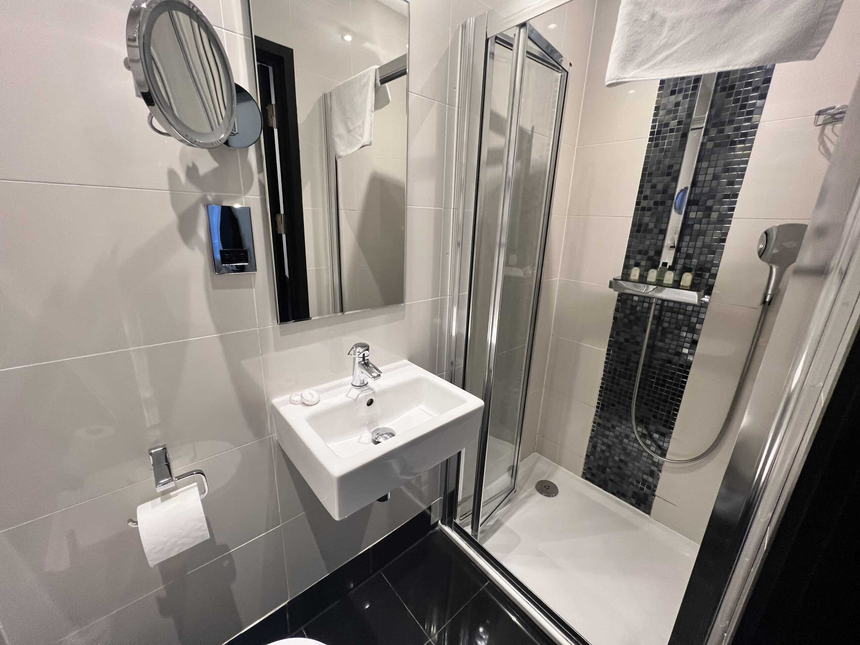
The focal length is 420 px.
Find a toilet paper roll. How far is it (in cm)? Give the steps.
Location: (172, 524)
Edges: (143, 552), (200, 495)
Span in the image = √((200 − 143)² + (552 − 495)²) = 81 px
Physical span ≈ 12.7 cm
Distance from the camera = focal length × physical span / span in the image = 420 × 12.7 / 81 = 65.9 cm
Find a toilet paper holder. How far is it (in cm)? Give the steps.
Location: (168, 474)
Edges: (152, 470), (208, 484)
Span in the image = √((208 − 152)² + (484 − 470)²) = 58 px
Physical span ≈ 9.5 cm
Distance from the camera = focal length × physical span / span in the image = 420 × 9.5 / 58 = 68.8 cm
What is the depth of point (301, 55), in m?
0.70
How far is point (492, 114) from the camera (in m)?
0.89
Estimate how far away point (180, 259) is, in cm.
65.0
